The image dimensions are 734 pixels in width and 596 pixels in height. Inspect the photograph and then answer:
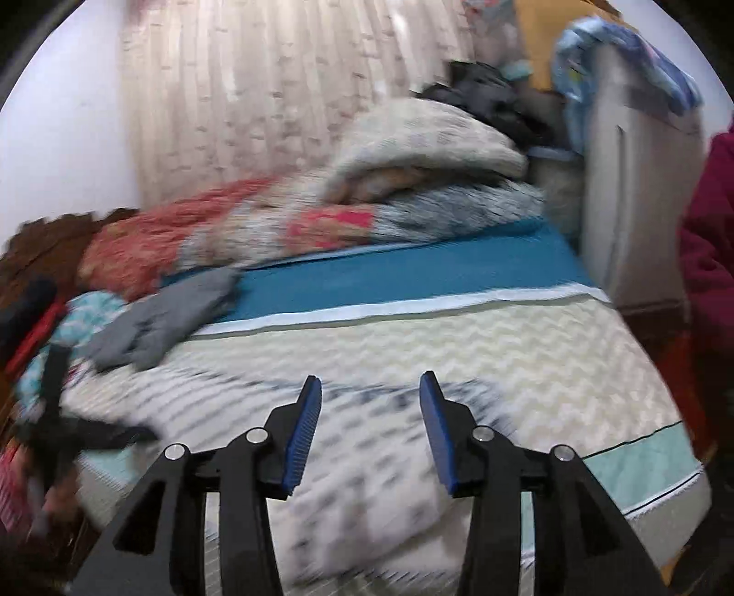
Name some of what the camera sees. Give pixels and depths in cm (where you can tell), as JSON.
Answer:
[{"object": "pale curtain", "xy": [275, 82], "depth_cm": 93.6}, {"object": "grey garment", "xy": [169, 316], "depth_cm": 52.1}, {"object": "stacked bedding", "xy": [413, 183], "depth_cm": 72.3}, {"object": "fleece", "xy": [348, 467]}]

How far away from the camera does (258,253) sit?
74.8 cm

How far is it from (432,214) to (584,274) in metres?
0.40

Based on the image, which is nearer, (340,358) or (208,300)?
(340,358)

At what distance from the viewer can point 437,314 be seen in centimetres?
43.6

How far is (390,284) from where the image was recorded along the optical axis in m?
0.55

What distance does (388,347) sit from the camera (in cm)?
39.7

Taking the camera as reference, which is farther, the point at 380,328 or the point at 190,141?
the point at 190,141

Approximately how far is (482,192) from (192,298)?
2.513 ft

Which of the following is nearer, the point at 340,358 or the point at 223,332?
the point at 340,358

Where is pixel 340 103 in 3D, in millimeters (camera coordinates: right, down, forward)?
(-137, -946, 1014)

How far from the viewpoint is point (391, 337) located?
413 millimetres

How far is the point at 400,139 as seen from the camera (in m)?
0.62

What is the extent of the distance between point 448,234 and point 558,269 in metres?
0.29

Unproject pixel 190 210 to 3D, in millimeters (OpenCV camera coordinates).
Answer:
(-824, -470, 1040)

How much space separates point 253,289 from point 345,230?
0.28 meters

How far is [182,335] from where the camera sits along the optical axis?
0.52 m

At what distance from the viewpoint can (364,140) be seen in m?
0.67
